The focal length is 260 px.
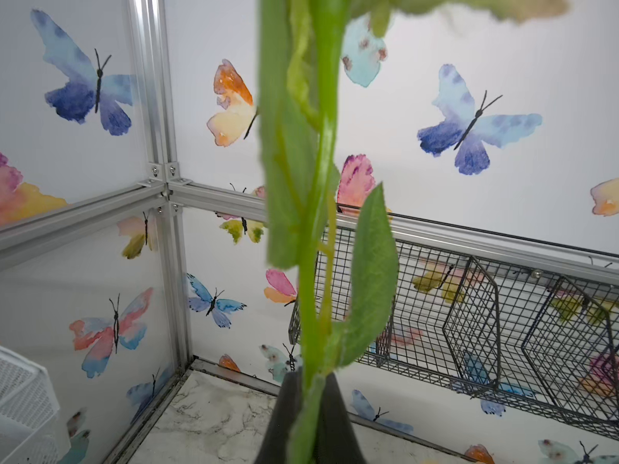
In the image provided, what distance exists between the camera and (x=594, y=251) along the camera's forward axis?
1.155 feet

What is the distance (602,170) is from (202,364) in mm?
760

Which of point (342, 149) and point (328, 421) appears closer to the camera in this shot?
point (328, 421)

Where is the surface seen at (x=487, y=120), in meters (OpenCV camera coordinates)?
(0.222, -0.131, 0.331)

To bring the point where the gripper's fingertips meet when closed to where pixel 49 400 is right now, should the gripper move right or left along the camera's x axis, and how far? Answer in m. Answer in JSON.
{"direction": "left", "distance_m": 0.177}

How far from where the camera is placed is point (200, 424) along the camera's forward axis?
19.17 inches

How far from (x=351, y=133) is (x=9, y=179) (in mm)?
407

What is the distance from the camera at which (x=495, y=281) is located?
39.9 centimetres

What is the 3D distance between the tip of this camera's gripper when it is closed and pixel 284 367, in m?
0.525

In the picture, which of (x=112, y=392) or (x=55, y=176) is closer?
(x=55, y=176)

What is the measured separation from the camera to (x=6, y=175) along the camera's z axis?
278 millimetres

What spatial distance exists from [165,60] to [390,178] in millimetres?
372

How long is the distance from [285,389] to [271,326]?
0.485 m

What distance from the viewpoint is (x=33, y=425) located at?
0.563 ft

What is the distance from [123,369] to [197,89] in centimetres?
48.1

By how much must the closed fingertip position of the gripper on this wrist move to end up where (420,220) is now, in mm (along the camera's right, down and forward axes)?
(162, -68, 287)

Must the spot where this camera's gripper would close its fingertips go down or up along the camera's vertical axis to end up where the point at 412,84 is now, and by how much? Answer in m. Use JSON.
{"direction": "up", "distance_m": 0.227}

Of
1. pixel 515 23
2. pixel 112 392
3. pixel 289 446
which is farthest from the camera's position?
pixel 112 392

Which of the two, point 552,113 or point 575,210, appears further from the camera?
point 575,210

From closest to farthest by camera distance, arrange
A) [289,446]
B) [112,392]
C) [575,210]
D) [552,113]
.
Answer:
[289,446]
[552,113]
[575,210]
[112,392]

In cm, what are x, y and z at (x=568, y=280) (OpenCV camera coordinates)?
(35.6, 6.3, 36.2)

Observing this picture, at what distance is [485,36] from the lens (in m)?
0.301

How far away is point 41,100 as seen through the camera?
29.5 centimetres

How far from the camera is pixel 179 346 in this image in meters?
0.583

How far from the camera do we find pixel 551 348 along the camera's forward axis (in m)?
0.415

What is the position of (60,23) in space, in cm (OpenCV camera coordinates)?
(-28.5, -22.3, 29.7)

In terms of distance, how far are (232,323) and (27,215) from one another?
1.215 ft
